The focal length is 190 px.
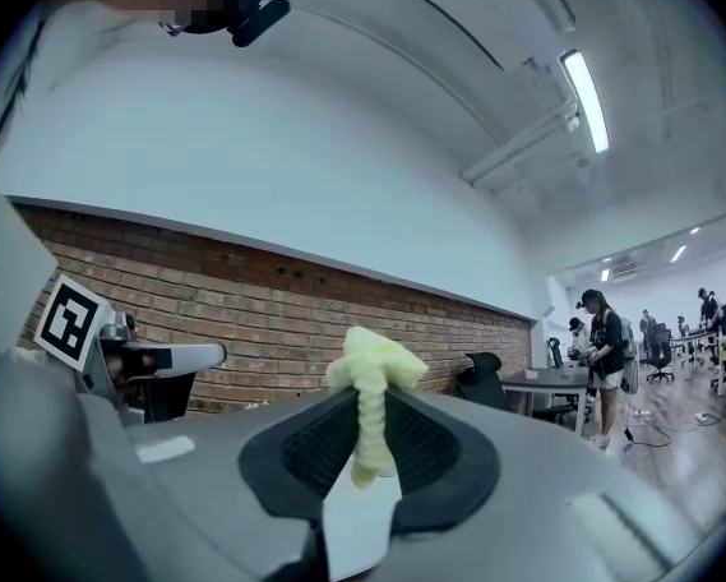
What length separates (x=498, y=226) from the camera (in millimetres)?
1995

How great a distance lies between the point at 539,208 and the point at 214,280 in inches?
158.81

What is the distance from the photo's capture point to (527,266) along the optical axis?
2378mm

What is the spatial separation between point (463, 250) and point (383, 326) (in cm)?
92.2

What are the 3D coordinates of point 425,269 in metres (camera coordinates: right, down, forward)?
(0.368, -0.125, 1.102)

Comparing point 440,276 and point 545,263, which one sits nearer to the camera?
point 440,276

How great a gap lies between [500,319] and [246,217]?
2.323 m

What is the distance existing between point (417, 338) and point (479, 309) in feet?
2.815

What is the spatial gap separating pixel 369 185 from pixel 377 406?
1.164 metres

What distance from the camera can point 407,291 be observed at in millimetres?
1183

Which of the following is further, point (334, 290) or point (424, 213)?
point (424, 213)

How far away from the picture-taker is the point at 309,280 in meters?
0.897

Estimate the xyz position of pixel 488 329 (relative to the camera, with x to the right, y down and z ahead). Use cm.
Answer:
(118.4, 37.1, 161.6)

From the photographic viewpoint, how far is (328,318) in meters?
0.901

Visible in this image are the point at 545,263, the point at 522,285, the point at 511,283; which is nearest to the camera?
the point at 511,283

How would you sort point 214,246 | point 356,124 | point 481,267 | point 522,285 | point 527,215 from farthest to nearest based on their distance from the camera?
point 527,215, point 522,285, point 481,267, point 356,124, point 214,246

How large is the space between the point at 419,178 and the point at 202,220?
1.410m

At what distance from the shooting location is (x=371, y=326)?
1007 mm

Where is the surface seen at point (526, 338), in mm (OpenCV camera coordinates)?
(2281, 675, 2166)

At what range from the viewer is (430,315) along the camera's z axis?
124.2 centimetres

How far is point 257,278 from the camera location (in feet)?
2.558

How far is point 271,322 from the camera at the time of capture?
2.534ft

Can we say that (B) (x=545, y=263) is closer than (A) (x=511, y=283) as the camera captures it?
No
